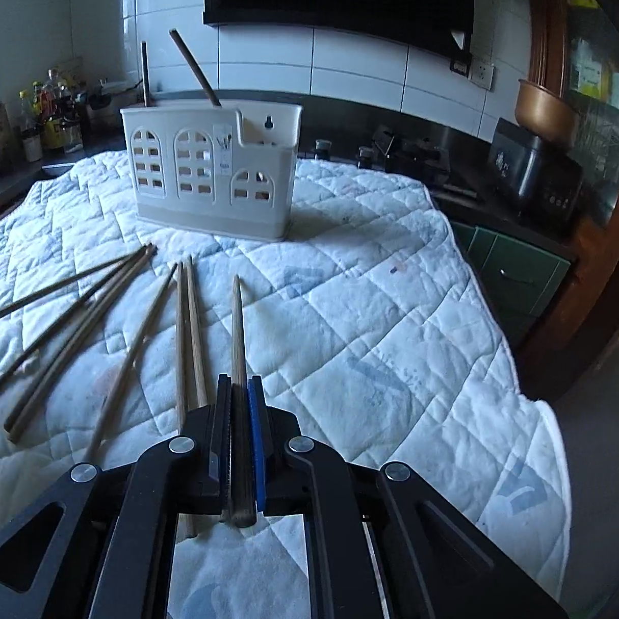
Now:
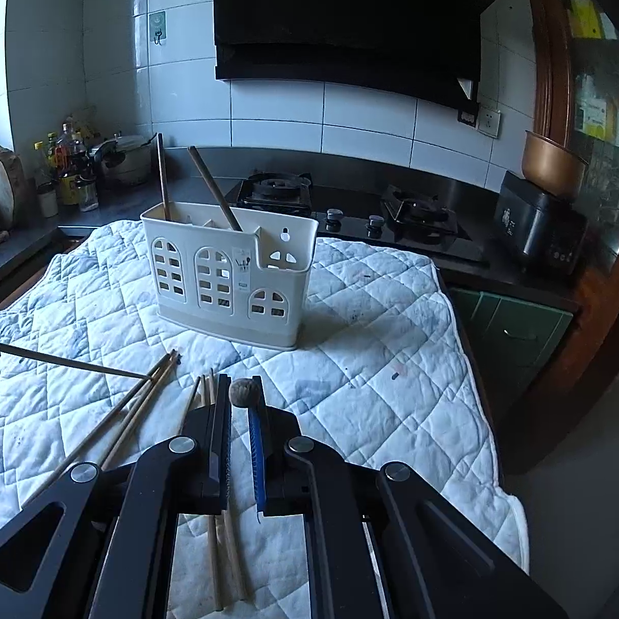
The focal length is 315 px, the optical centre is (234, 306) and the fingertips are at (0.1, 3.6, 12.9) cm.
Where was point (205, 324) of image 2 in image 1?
[185, 217]
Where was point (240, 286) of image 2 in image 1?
[222, 168]
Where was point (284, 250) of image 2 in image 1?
[268, 139]
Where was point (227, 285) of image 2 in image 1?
[207, 169]
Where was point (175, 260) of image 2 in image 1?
[154, 149]
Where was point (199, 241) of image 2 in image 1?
[178, 124]
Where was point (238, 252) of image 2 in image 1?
[219, 130]
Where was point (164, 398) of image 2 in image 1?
[137, 285]
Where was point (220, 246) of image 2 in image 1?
[200, 126]
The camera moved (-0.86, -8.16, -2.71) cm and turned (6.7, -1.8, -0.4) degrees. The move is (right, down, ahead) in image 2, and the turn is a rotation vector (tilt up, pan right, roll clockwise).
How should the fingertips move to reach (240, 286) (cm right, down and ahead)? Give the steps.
In image 1: (222, 168)
Lens distortion: too large to triangulate
Estimated depth ≈ 33.2 cm
Right of the camera = (x - centre x) * depth / focal length = (240 - 234) * 33.2 / 315 = 0.6 cm
Down from the camera = (y - centre y) * depth / focal length = (286 - 306) * 33.2 / 315 = -2.1 cm
From the fingertips = (right, down, depth) - fingertips = (0.6, -2.1, 33.2) - (0.1, 3.6, 12.9) = (0.5, -5.7, 20.3) cm
Between the fingers? no
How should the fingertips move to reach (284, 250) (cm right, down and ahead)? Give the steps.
In image 1: (268, 139)
Lens distortion: too large to triangulate
Estimated depth ≈ 35.2 cm
Right of the camera = (x - centre x) * depth / focal length = (284 - 234) * 35.2 / 315 = 5.6 cm
Down from the camera = (y - centre y) * depth / focal length = (250 - 306) * 35.2 / 315 = -6.3 cm
From the fingertips = (right, down, depth) - fingertips = (5.6, -6.3, 35.2) - (0.1, 3.6, 12.9) = (5.5, -9.9, 22.3) cm
Between the fingers? no
